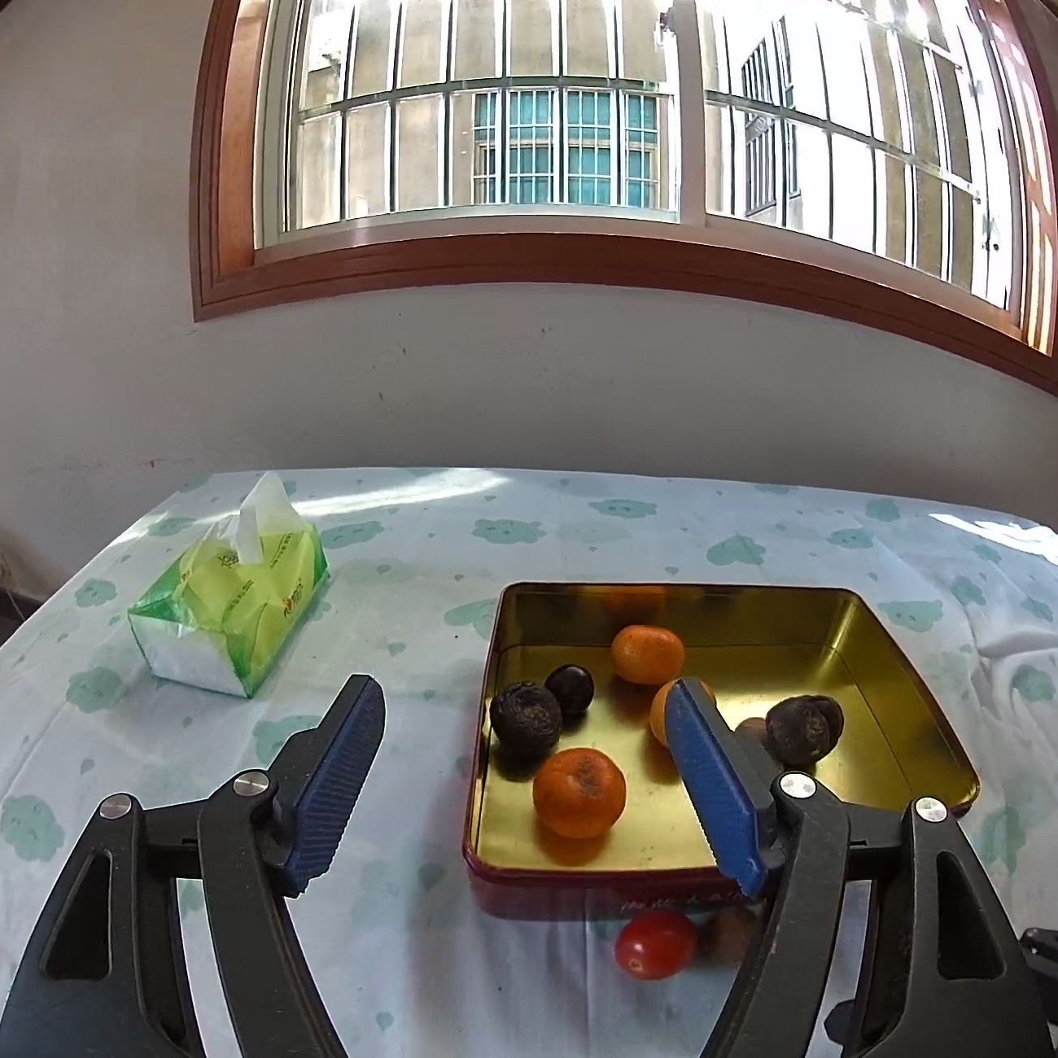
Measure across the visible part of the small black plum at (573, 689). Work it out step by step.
Real size: about 2.9 cm
Opposite edges: (559, 666), (586, 710)
Apparent size = sqrt((586 - 559)^2 + (710 - 666)^2) = 52 px
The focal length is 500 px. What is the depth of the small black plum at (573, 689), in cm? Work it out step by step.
Distance = focal length * real size / apparent size = 500 * 2.9 / 52 = 27.9 cm
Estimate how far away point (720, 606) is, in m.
0.294
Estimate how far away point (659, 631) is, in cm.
27.2
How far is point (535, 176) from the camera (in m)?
0.672
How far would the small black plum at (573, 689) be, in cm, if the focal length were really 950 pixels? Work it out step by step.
Distance = focal length * real size / apparent size = 950 * 2.9 / 52 = 53.0 cm
